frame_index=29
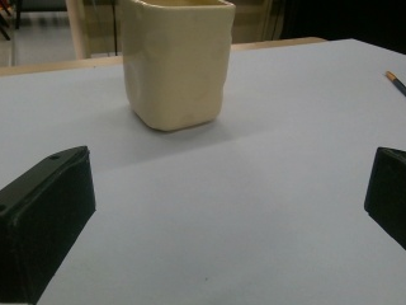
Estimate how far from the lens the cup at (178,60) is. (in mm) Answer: 224 mm.
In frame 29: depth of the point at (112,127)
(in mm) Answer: 271 mm.
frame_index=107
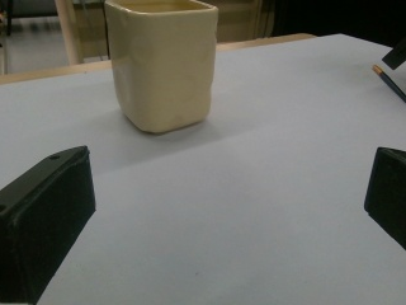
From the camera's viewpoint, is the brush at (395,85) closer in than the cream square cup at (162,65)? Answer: No.
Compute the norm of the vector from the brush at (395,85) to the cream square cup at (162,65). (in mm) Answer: 355 mm.
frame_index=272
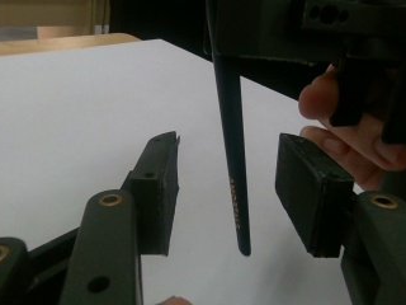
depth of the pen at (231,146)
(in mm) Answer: 100 mm.
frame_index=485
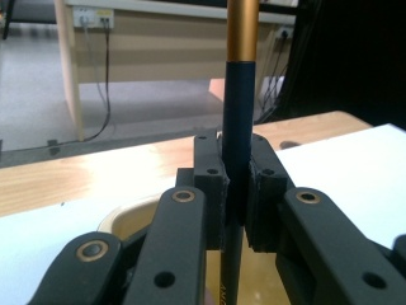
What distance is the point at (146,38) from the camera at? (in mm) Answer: 1394 mm.
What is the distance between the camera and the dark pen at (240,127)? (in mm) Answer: 88 mm.
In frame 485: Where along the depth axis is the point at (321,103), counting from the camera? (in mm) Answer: 1311 mm.
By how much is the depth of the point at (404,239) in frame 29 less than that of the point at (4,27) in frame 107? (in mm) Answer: 3133 mm.
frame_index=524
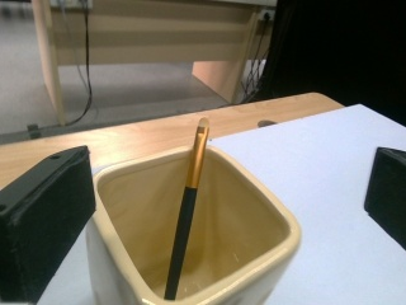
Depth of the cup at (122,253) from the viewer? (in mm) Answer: 103 mm.
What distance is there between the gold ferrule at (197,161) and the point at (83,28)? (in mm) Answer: 1376 mm.
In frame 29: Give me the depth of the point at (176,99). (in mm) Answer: 246 mm.
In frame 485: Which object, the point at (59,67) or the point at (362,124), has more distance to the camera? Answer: The point at (59,67).
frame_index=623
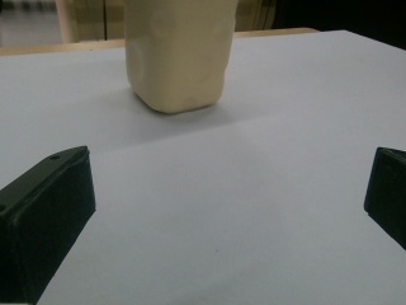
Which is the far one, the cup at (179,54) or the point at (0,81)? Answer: The point at (0,81).
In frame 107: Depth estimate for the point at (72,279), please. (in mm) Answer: 155 mm.
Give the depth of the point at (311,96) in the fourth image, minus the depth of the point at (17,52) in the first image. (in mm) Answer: -1068 mm.
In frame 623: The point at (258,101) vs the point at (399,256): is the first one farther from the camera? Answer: Yes.
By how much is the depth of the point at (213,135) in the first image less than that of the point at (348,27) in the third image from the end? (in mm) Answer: 863 mm.
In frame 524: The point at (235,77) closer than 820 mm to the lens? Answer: No.
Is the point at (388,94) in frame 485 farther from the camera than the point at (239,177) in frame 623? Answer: Yes.
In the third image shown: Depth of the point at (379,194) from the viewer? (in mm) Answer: 73 mm.
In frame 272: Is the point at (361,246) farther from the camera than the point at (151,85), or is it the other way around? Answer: The point at (151,85).
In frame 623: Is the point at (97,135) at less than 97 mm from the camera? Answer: No.
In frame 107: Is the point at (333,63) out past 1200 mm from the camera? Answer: No.
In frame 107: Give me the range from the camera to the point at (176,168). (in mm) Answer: 237 mm.
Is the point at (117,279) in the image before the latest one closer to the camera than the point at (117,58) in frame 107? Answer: Yes.
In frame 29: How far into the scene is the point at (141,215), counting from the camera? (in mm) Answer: 188 mm.
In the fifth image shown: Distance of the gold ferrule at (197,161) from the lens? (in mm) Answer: 161 mm.
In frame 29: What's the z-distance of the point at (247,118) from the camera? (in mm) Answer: 306 mm.
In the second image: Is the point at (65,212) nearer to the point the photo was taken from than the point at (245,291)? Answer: Yes.
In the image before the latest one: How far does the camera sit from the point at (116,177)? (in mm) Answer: 140 mm.
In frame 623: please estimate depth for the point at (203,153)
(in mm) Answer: 233 mm.
